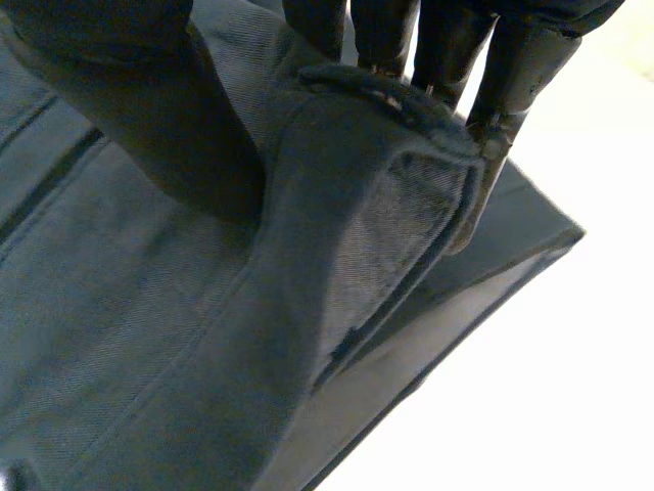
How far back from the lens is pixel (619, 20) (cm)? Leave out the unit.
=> 57.1
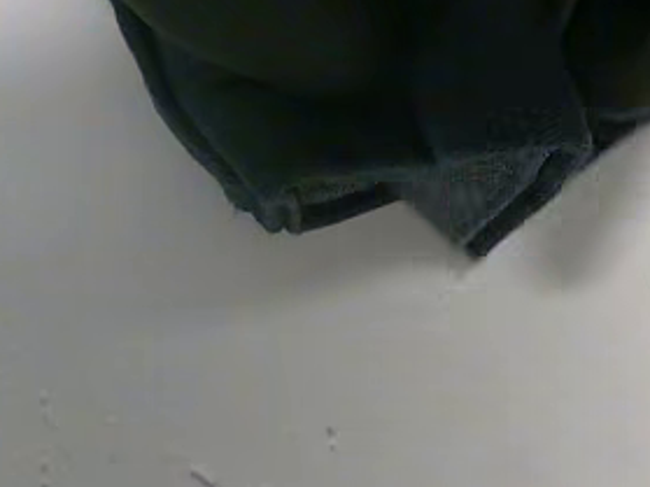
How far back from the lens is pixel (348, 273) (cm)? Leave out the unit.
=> 13.4
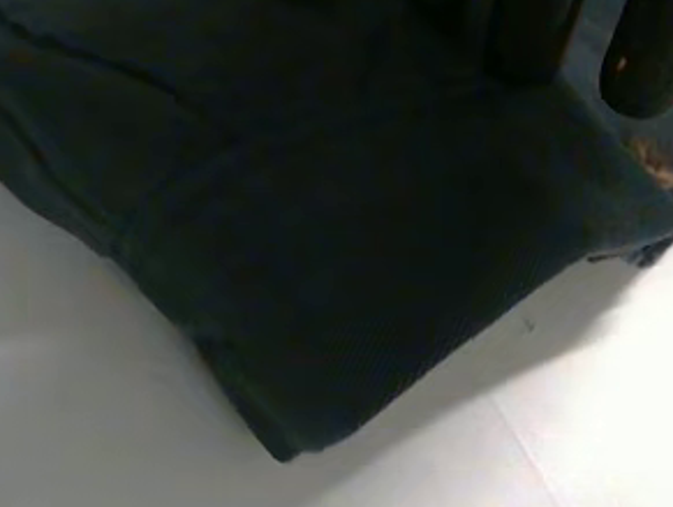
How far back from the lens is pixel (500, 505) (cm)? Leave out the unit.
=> 15.3
